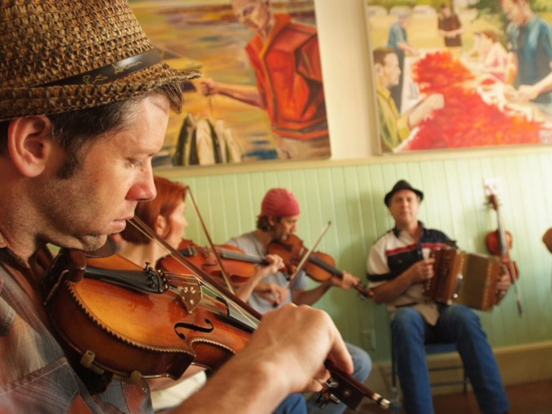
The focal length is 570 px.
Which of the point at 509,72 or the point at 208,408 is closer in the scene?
the point at 208,408

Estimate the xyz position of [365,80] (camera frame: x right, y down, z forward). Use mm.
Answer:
(591, -841, 3796)

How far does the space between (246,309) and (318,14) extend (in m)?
3.07

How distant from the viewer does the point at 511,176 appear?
389 centimetres

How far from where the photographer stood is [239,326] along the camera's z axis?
3.42 ft

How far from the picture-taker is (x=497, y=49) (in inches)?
152

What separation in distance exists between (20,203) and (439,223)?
11.0ft

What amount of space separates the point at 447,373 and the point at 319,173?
1.52m

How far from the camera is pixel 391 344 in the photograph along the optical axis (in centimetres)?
344

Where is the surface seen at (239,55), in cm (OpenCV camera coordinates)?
(-23, -95, 359)

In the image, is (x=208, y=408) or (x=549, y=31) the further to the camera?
(x=549, y=31)

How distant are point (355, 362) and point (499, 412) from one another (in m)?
0.77

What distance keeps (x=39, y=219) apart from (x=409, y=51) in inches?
134

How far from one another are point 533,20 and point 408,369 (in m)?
2.58

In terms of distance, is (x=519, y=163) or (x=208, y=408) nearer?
(x=208, y=408)

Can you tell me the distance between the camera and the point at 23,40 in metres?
0.70

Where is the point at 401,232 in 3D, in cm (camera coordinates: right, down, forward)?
(76, 16, 349)

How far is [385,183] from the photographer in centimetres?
374

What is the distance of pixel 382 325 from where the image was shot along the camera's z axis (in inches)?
143

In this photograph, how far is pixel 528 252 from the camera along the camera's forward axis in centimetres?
387

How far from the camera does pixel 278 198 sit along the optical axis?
323 centimetres
